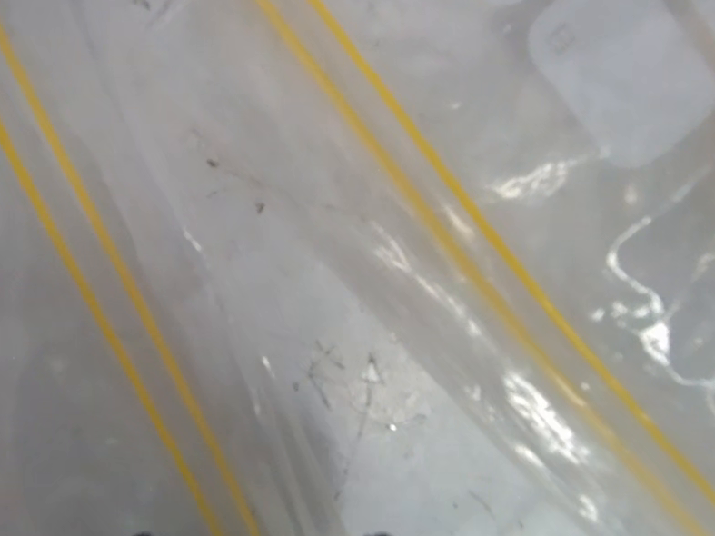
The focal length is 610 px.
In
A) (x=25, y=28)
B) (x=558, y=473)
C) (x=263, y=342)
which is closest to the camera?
(x=25, y=28)

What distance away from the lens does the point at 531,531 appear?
0.404ft

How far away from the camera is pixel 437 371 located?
0.111 metres

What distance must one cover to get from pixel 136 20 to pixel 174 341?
47mm

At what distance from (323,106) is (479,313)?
0.043 meters

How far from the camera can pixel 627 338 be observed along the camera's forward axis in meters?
0.118

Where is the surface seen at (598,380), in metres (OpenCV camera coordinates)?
(0.042, 0.018, 0.119)

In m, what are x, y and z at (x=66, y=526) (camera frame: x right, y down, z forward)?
(-0.049, 0.040, 0.099)

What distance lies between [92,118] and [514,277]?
0.240 feet

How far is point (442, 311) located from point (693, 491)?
6.2cm

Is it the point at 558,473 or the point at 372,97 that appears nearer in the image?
the point at 372,97

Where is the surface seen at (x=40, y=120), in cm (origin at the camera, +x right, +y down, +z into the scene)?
(-4.7, -2.1, 8.4)

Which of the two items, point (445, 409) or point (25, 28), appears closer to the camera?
point (25, 28)

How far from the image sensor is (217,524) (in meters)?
0.106

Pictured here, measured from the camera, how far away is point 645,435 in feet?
0.407

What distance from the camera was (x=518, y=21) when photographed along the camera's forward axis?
0.097m

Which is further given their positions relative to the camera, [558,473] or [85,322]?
[558,473]

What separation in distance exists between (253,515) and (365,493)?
2.0 cm

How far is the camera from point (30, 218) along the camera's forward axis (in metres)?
0.087

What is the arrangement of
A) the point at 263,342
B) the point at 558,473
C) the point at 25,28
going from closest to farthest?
the point at 25,28
the point at 263,342
the point at 558,473

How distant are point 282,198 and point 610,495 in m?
0.082

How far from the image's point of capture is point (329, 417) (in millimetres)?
107

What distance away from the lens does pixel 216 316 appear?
0.098 m
